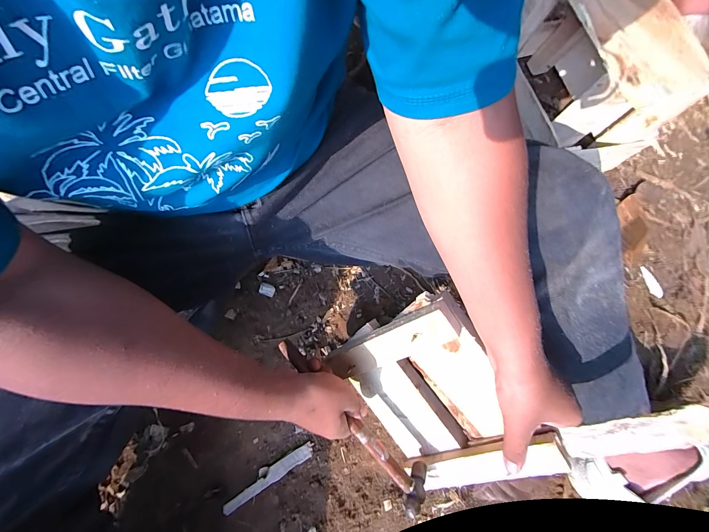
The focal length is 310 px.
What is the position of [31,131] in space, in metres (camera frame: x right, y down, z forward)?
(-0.156, -0.065, 0.152)

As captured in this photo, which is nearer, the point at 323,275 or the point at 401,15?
the point at 401,15

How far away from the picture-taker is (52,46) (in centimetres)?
14.1

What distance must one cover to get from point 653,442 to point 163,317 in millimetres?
448

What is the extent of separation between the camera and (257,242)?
0.350 meters

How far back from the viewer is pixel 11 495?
0.225 m

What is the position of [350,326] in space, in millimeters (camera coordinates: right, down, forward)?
(-6, 97, 498)

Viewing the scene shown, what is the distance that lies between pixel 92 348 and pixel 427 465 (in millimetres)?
394

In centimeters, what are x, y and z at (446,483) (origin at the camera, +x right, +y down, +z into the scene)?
(11.8, 28.0, 40.5)

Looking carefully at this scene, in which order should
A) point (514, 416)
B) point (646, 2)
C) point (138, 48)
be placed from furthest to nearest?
point (646, 2)
point (514, 416)
point (138, 48)

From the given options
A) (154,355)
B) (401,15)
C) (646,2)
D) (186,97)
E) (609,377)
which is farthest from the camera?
(646,2)

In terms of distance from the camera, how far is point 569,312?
0.364 m

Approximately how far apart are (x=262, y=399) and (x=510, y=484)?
17.13 inches

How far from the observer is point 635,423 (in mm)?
295

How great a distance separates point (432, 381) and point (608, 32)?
21.31 inches

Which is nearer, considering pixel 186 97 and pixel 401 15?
pixel 401 15

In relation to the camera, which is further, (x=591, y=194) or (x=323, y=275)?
(x=323, y=275)

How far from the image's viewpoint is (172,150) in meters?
0.205

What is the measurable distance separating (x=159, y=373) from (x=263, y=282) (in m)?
0.267

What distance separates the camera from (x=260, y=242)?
353 millimetres

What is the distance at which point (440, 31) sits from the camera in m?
0.168

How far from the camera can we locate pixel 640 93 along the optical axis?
1.396 ft

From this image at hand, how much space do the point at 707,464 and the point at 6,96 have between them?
829 mm
